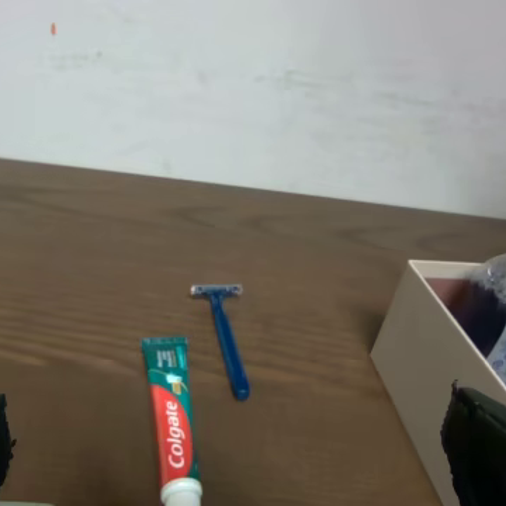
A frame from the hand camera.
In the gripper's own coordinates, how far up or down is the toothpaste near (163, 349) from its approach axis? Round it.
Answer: 0.14 m down.
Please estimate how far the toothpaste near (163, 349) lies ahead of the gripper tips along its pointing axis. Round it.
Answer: 0.20 m.
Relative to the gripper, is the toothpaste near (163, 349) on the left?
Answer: Yes.
